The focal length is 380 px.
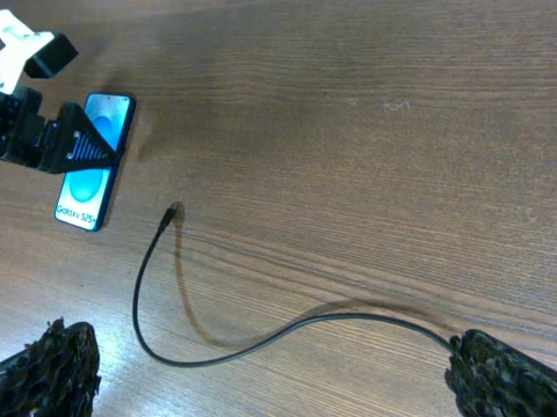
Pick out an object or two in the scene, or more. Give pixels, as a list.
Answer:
- cable (262,344)

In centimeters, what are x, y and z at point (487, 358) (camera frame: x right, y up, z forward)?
(4.7, -3.3, 8.3)

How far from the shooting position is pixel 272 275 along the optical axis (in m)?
0.331

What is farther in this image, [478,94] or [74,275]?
[74,275]

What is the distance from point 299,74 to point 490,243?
0.717 feet

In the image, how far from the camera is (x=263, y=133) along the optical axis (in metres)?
0.359

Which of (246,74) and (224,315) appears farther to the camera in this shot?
(246,74)

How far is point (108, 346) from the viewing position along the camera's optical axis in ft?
1.283

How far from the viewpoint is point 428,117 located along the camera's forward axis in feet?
0.984

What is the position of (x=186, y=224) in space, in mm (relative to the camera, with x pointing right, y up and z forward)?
(-92, -15, 377)

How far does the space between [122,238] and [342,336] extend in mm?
255

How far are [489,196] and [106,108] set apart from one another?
40.8 cm

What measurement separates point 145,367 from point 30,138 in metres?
0.238

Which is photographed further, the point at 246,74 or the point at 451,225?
the point at 246,74

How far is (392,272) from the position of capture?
0.291 m

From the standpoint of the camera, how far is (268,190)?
347mm

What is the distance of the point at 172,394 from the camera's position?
352 millimetres

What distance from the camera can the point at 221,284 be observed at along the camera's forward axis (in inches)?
13.78
